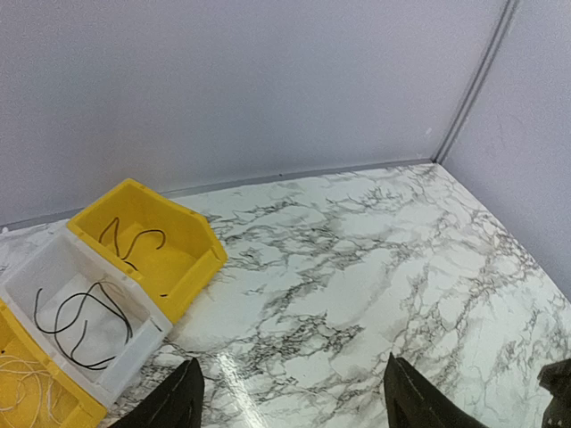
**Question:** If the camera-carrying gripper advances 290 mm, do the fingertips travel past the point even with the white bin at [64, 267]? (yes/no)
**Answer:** Yes

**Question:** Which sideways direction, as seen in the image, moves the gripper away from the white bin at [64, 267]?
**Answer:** Right

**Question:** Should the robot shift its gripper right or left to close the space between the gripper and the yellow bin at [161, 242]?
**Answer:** Left

